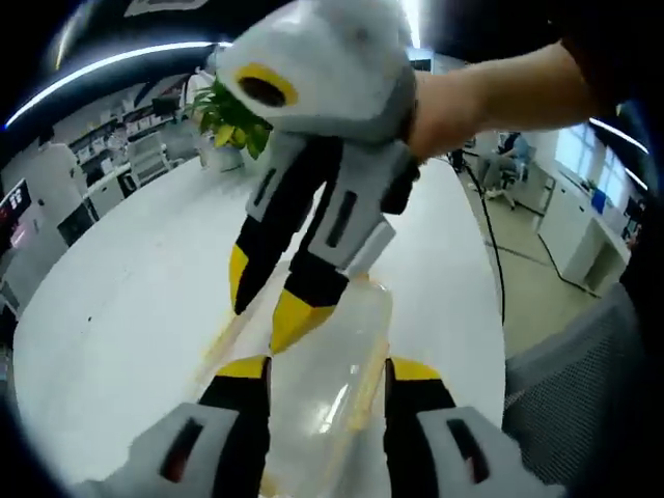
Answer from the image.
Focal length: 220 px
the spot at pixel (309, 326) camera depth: 0.108 m
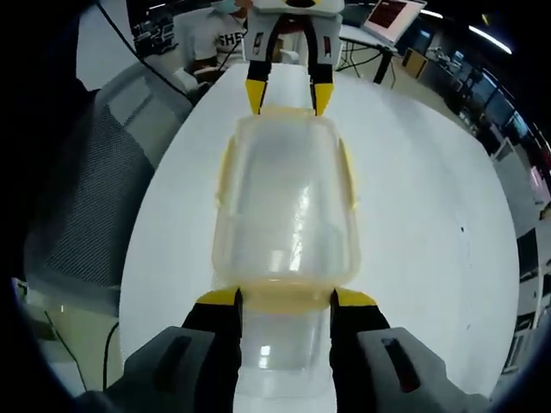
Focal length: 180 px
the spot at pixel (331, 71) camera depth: 0.148 m
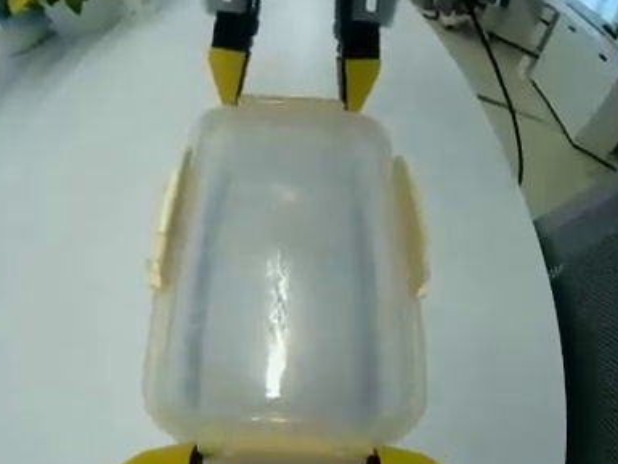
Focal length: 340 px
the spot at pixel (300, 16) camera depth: 0.427 m
